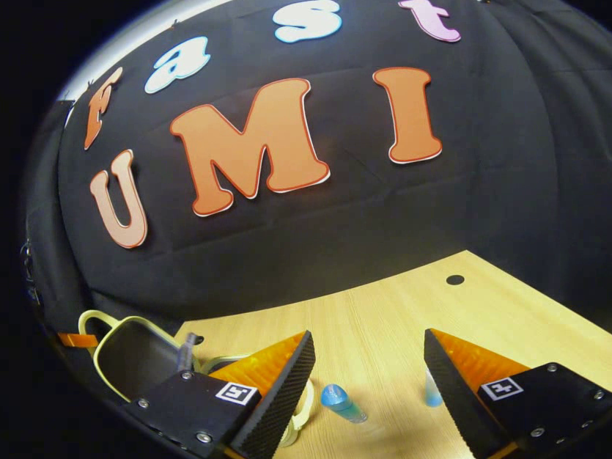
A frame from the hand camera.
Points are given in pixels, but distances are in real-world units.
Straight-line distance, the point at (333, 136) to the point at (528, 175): 23.6 in.
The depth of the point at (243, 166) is 21.1 in.
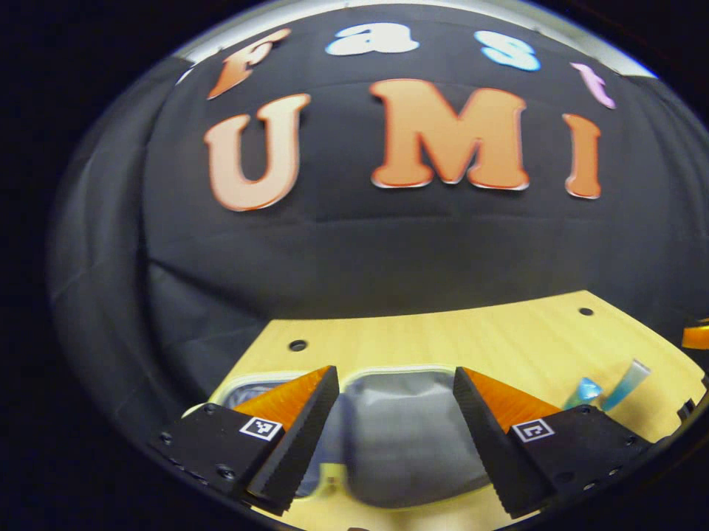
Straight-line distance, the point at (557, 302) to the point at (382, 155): 28.5 in.
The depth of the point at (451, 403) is 12.5 in.
